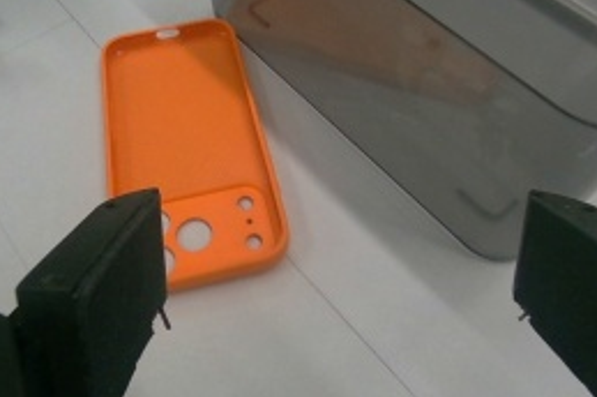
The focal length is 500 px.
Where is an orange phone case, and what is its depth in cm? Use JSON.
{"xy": [187, 148], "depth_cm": 25.0}
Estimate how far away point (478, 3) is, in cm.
29.9
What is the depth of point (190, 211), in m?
0.232
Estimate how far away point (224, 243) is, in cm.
22.4
